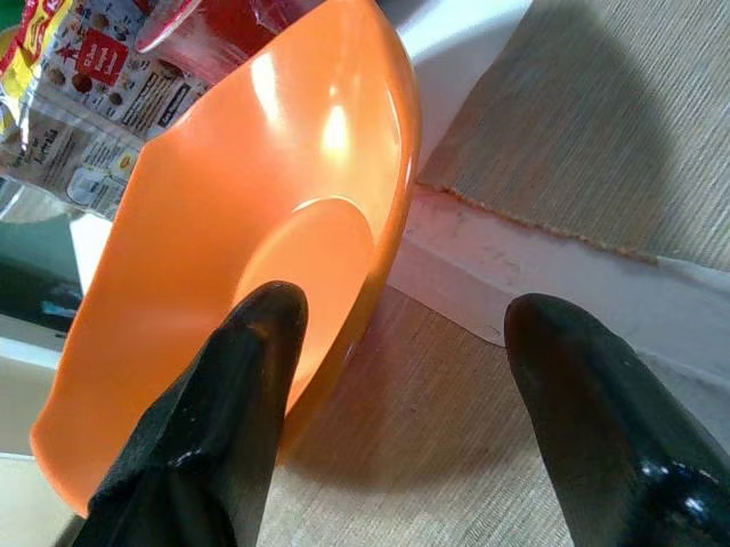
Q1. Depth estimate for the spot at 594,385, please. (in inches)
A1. It's roughly 2.7 inches from the lens.

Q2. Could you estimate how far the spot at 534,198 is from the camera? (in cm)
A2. Roughly 14.4 centimeters.

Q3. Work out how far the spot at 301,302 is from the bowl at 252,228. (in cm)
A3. Straight line: 12.8 centimeters.

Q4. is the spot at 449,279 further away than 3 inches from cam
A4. Yes

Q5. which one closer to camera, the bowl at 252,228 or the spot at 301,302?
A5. It looks like the spot at 301,302 is nearer.

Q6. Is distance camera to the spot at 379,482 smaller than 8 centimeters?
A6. No

